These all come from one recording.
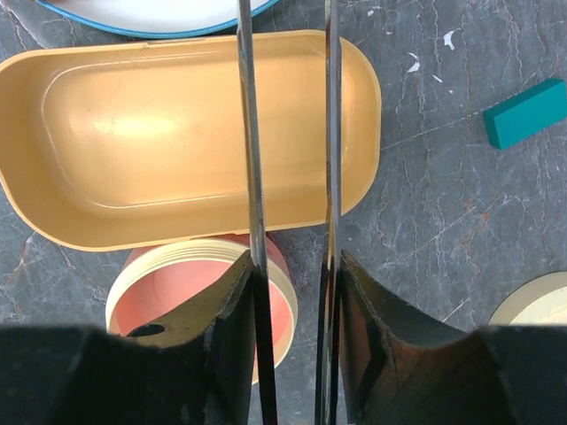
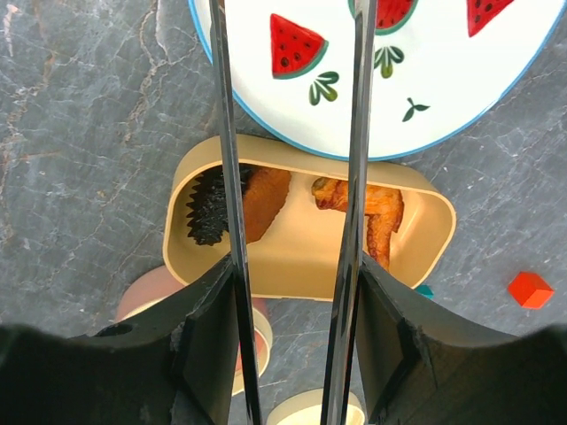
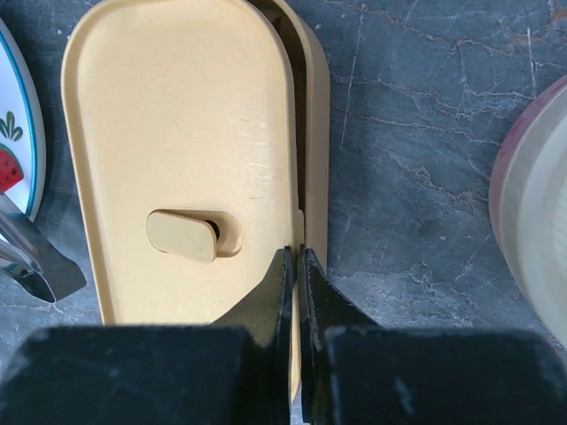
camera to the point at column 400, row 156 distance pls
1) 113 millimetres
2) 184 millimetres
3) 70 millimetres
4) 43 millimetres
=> 2) 184 millimetres
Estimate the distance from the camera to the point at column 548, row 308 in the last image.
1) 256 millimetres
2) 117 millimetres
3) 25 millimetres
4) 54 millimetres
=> 2) 117 millimetres
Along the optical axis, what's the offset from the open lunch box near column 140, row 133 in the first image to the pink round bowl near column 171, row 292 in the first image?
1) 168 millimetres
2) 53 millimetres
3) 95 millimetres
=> 2) 53 millimetres
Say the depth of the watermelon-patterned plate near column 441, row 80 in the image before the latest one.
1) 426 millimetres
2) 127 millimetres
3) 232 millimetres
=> 3) 232 millimetres
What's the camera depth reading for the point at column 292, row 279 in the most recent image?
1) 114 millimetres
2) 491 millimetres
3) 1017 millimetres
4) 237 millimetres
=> 1) 114 millimetres
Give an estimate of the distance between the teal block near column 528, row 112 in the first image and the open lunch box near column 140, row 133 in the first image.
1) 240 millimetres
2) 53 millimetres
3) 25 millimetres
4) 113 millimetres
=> 1) 240 millimetres
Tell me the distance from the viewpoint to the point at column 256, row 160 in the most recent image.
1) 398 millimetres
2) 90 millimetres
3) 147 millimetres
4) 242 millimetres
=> 3) 147 millimetres
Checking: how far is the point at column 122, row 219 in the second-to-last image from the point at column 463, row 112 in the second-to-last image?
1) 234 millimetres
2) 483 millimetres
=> 1) 234 millimetres
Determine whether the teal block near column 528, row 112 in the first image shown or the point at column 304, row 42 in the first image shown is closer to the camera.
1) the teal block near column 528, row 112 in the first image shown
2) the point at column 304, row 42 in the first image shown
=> 2) the point at column 304, row 42 in the first image shown
